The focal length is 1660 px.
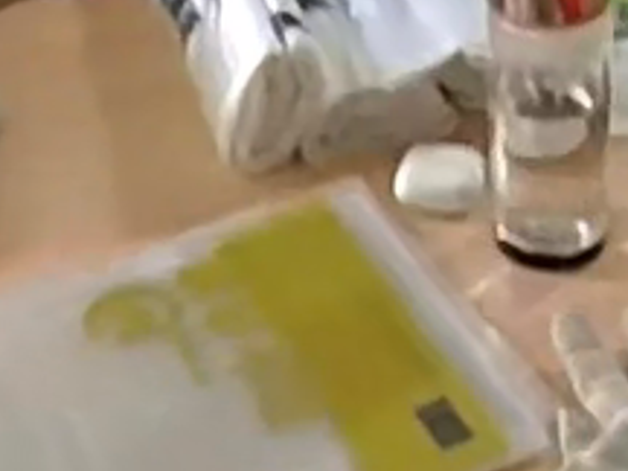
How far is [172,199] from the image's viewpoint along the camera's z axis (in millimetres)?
973

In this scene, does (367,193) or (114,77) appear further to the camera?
(114,77)

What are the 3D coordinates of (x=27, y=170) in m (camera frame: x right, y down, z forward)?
(-0.167, -0.039, 1.003)

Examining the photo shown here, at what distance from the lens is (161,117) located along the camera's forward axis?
104.1cm

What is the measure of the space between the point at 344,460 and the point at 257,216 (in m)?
0.195

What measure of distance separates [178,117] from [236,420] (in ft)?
0.887

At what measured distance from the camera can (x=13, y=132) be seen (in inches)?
40.89

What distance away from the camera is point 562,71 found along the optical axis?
855 millimetres

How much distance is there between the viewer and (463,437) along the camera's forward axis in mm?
809

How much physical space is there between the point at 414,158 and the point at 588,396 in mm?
215

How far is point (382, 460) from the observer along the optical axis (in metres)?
0.792

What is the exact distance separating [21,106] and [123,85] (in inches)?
2.50

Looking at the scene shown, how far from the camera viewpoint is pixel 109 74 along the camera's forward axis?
1.089m

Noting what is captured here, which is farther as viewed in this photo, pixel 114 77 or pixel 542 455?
pixel 114 77

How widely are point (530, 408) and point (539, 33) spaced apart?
18.8cm

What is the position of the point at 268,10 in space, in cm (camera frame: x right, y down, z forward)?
(-2.7, -13.4, 99.4)

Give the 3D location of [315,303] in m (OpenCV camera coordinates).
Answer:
(0.001, 0.035, 0.879)

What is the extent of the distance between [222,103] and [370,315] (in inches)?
6.96

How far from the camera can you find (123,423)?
0.831m

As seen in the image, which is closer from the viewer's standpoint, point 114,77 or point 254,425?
point 254,425

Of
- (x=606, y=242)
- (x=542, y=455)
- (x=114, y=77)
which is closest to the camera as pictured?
(x=542, y=455)

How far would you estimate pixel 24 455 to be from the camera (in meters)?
0.820

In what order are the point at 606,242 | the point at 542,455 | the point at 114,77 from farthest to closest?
the point at 114,77 → the point at 606,242 → the point at 542,455
